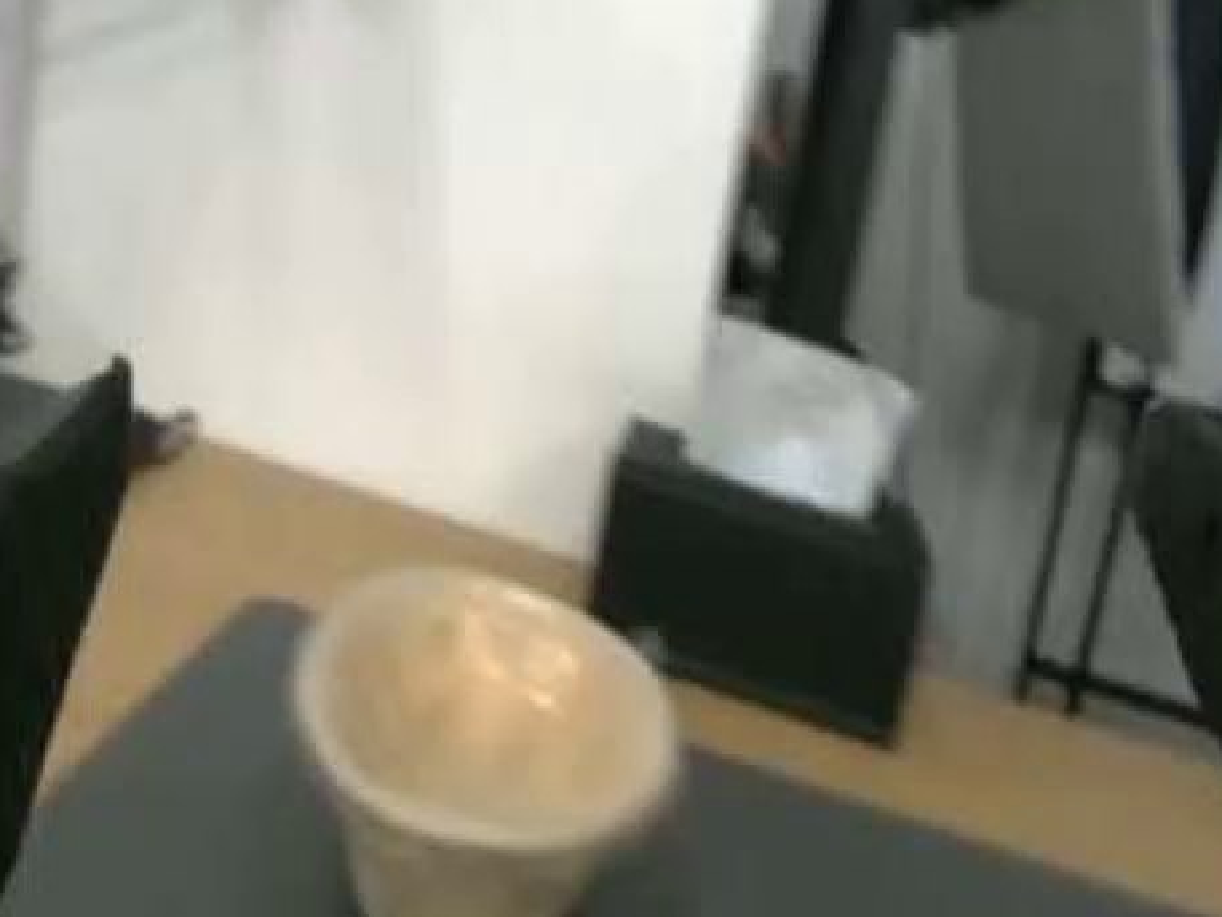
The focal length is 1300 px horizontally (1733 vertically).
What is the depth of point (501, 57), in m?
0.921
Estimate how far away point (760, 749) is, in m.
0.727
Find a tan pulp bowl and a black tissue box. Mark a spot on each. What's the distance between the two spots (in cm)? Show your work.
Tan pulp bowl: at (490, 733), depth ≈ 57.8 cm
Black tissue box: at (774, 600), depth ≈ 77.0 cm
Difference across the image ≈ 16.7 cm
Depth difference = 77.0 − 57.8 = 19.2 cm
Total distance = √(difference across the image² + depth difference²) = √(16.7² + 19.2²) = 25.4 cm
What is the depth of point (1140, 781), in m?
0.829
